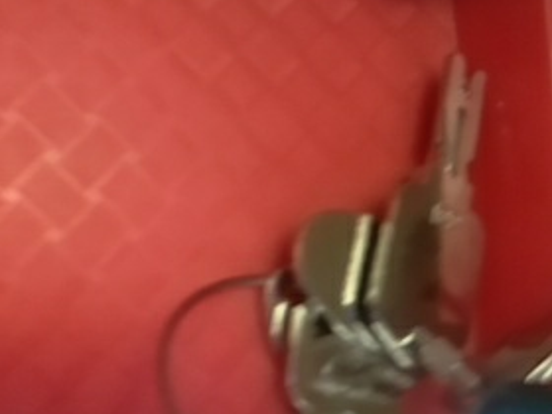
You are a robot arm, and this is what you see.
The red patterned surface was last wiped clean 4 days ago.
Query: Point column 194, row 302 is how far from the camera?
Result: about 10.2 cm
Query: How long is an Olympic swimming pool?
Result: 50 metres
Query: the depth at point column 436, row 326?
Result: about 11.0 cm
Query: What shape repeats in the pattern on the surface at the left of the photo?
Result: Diamonds
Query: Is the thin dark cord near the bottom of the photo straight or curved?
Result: Curved
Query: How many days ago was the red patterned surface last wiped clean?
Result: It was last wiped clean 4 days ago.
Query: What depth does the camera see the spot near column 369, row 365 at?
Result: about 10.5 cm
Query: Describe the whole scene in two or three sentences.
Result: A blurry close-up shows a red surface with a faint crisscross pattern and a plain red side along the right. A cluster of shiny greyish-brown pieces sits toward the lower right, with a pale pronged piece above it and a thin dark cord looping to the left. Part of something dark blue-green shows in the bottom right corner.
